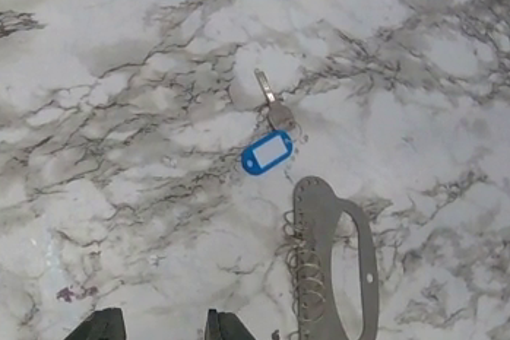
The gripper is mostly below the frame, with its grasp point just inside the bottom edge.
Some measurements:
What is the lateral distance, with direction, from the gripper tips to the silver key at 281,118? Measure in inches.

Right by 3.0 inches.

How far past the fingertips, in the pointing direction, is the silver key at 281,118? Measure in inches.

11.0 inches.

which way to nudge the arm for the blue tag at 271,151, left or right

Right.

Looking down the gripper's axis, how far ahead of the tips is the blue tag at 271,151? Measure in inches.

9.8 inches.

